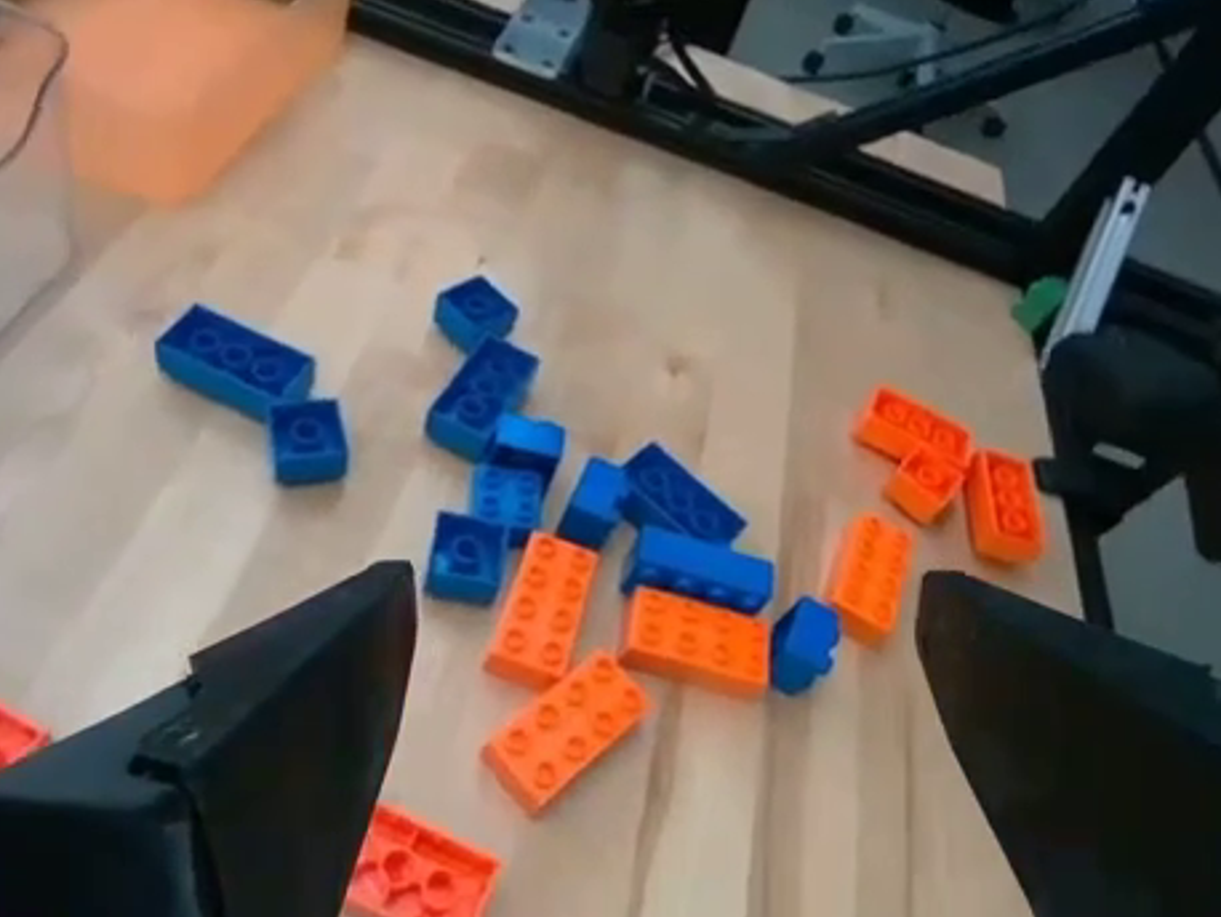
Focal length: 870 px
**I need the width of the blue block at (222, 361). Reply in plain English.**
Probably around 1.5 inches.

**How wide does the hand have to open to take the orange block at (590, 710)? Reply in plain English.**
I'd put it at 1.2 inches.

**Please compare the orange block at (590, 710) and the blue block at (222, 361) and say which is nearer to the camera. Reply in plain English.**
The orange block.

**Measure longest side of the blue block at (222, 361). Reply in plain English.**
Probably 2.8 inches.

